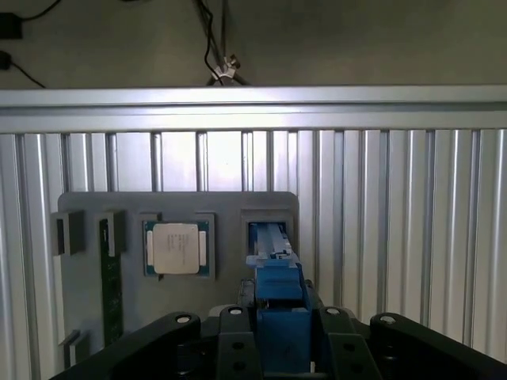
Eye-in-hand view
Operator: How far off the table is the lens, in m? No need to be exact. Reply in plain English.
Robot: It's 0.27 m up.
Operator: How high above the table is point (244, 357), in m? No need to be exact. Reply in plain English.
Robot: Its height is 0.20 m.
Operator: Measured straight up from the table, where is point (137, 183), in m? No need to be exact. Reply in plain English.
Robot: It's 0.00 m up.
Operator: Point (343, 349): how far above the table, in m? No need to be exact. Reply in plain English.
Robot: It's 0.19 m up.
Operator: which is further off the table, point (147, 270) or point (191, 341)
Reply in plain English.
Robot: Point (191, 341) is higher.
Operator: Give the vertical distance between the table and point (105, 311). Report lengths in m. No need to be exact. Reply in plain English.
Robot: It's 0.03 m up.
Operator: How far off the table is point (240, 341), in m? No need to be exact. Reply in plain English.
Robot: It's 0.19 m up.
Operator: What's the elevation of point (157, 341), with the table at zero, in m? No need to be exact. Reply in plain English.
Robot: Its height is 0.19 m.
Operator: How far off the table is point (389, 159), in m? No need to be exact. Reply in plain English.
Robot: Its height is 0.00 m.
